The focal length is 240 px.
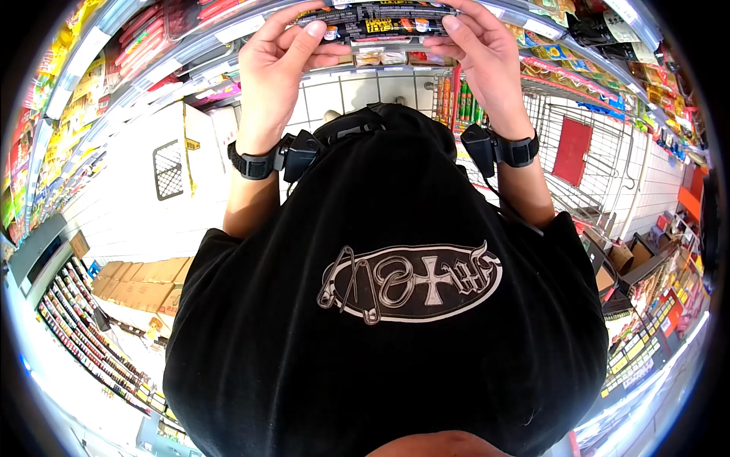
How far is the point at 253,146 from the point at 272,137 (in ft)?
0.073

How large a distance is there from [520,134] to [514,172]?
0.168 feet

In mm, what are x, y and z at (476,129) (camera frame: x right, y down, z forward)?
(135, -114, 233)

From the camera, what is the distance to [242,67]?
0.507ft

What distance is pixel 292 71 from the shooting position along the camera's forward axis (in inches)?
6.30

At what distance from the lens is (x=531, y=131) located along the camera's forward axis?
19.4 centimetres

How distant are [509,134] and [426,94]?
1133mm

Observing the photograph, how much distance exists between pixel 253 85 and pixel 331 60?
7.4 centimetres

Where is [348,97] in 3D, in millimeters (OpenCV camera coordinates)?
(-64, -719, 1160)

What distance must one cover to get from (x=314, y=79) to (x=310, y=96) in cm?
13.2

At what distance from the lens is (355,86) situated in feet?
3.730

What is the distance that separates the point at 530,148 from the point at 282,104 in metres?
0.263

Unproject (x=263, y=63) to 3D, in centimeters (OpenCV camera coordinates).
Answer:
(-8.4, -14.3, 15.6)

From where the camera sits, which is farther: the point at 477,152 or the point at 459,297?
the point at 477,152

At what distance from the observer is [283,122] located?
21.4 centimetres

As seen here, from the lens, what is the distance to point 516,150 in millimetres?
210

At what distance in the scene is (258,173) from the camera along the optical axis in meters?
0.232

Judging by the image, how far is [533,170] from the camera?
8.73 inches

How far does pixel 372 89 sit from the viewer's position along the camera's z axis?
1.137m
